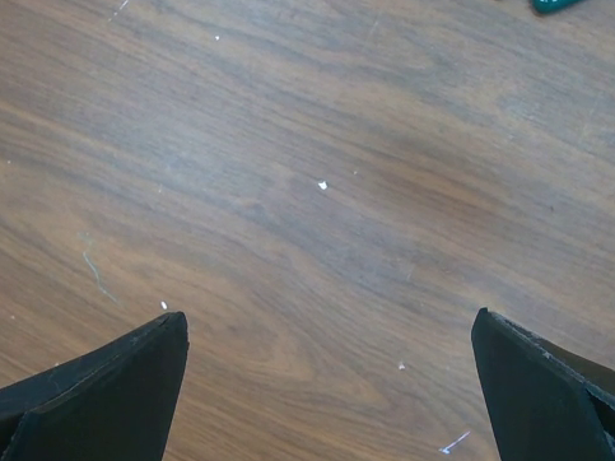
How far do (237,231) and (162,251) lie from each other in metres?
0.057

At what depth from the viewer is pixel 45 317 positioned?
377 mm

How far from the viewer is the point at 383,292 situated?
30.1cm

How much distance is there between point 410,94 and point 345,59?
0.041m

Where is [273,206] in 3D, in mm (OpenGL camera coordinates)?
(-21, 14, -311)

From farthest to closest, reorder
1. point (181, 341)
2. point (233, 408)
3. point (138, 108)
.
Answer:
point (233, 408) → point (138, 108) → point (181, 341)

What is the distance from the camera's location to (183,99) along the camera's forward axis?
12.36 inches

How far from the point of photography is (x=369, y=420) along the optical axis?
0.320 meters

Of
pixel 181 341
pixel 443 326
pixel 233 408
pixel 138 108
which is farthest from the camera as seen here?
pixel 233 408

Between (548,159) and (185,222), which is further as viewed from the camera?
(185,222)

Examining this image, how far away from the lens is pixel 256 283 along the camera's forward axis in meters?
0.324

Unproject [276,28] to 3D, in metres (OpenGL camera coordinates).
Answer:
(-0.017, 0.113, -0.290)

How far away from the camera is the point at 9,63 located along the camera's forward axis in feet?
1.126

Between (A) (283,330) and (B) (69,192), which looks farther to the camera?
(B) (69,192)

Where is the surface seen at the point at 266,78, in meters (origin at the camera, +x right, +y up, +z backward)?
(-0.023, 0.088, -0.297)

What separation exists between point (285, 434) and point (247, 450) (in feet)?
0.110

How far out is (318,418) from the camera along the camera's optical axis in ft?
1.083

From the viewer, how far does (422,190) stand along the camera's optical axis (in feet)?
0.932

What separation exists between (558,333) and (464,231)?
3.17 inches

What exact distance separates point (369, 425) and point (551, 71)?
0.236 metres

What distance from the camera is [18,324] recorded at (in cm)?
38.5

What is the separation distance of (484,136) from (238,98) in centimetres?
14.3

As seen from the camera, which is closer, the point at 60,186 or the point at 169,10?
the point at 169,10
